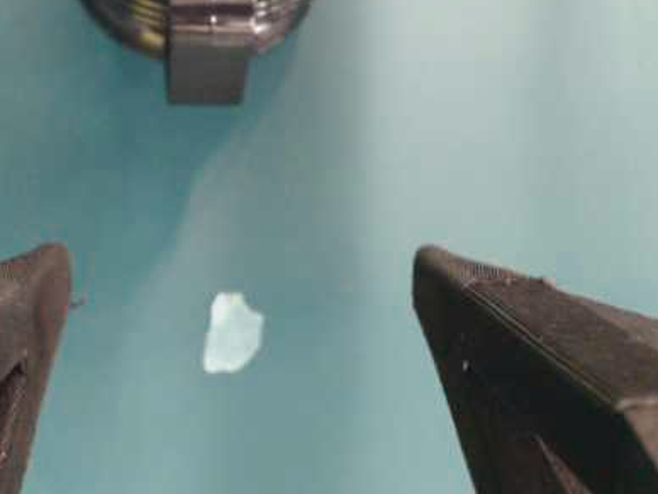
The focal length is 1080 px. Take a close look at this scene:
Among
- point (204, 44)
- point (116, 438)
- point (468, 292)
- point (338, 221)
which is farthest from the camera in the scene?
point (338, 221)

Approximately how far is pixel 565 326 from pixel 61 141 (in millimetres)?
160

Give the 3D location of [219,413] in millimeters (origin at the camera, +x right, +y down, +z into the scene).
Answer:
(-24, 37, 238)

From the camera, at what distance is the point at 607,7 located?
0.932 feet

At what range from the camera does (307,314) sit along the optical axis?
0.247 m

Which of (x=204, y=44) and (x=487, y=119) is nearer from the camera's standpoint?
(x=204, y=44)

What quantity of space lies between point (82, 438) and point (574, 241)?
0.406 ft

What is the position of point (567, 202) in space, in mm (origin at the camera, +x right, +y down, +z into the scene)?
(58, -11, 265)

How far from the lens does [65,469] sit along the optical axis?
9.02 inches

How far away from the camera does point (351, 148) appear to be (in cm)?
26.1

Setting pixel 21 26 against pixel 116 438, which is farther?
pixel 21 26

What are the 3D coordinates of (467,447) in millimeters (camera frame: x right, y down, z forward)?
(18, 27, 146)

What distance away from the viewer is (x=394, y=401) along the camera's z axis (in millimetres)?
245

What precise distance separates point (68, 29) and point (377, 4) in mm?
78

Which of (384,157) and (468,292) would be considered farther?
(384,157)

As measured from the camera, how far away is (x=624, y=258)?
263mm

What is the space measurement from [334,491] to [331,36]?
0.363ft

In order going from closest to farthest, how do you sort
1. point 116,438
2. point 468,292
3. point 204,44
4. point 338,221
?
point 468,292
point 204,44
point 116,438
point 338,221

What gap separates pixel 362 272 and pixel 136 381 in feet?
0.189

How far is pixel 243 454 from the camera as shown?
0.236 meters

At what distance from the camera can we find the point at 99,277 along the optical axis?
243 mm

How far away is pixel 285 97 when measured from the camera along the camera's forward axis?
263 millimetres

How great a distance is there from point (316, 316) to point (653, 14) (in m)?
0.122
